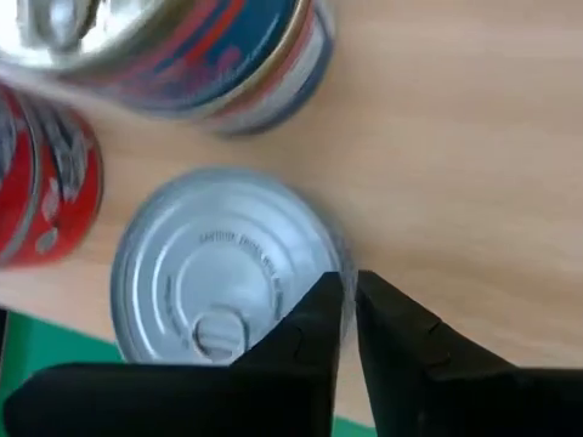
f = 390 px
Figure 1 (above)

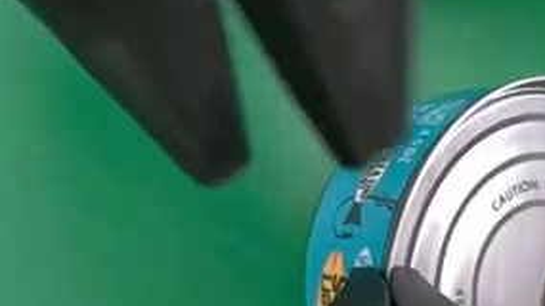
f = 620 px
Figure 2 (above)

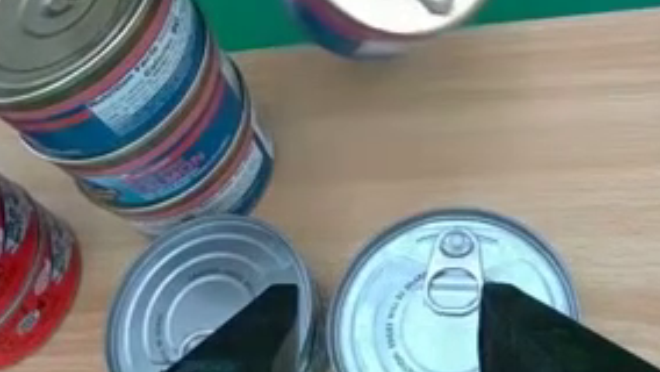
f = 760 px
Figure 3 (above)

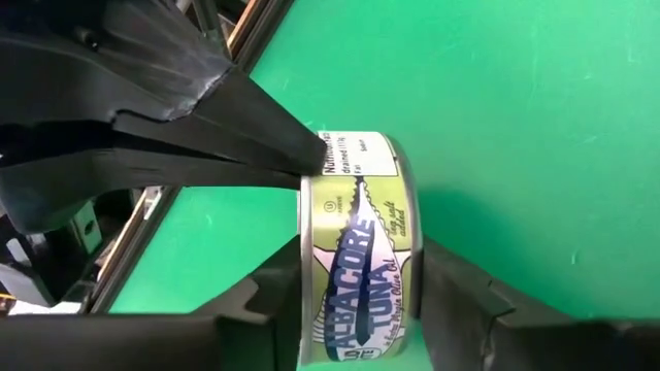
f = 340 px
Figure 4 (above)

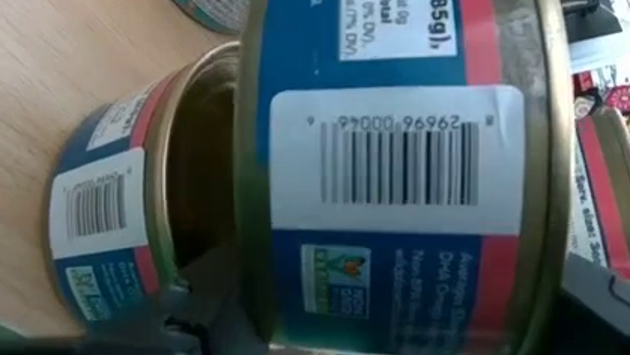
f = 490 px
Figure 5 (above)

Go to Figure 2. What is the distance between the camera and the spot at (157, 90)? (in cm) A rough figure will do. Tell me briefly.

Approximately 10 cm.

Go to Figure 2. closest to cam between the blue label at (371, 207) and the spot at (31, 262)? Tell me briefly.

The blue label at (371, 207) is the nearer one.

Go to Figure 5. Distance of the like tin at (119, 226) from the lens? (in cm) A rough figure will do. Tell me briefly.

10 cm or so.

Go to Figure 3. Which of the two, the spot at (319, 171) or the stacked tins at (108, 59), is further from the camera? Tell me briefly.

The spot at (319, 171) is farther.

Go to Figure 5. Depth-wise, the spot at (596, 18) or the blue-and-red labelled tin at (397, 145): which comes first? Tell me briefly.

The blue-and-red labelled tin at (397, 145), by the look of it.

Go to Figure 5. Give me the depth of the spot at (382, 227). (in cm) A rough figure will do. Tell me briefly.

Close to 7 cm.

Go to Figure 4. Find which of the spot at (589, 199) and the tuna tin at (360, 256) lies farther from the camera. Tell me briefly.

The farther one is the spot at (589, 199).

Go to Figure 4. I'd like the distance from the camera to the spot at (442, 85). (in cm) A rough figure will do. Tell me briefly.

Around 17 cm.

